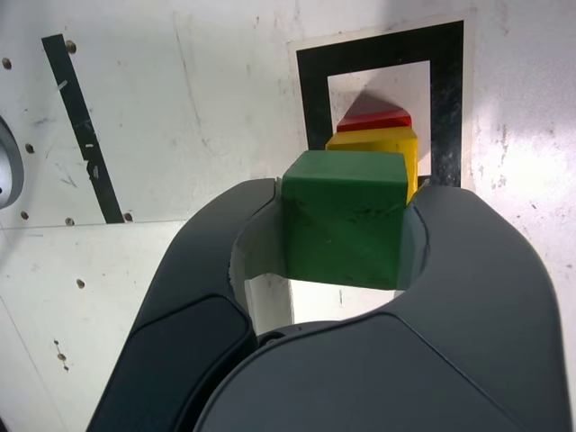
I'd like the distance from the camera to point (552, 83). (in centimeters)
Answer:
About 19.8 centimeters
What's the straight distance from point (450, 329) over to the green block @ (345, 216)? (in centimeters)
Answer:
About 5.1 centimeters
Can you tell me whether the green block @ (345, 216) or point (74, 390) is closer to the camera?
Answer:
The green block @ (345, 216)
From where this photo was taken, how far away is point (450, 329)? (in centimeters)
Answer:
About 5.9 centimeters
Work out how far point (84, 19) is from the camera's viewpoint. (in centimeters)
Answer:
About 24.8 centimeters
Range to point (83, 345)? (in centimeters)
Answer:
About 37.9 centimeters
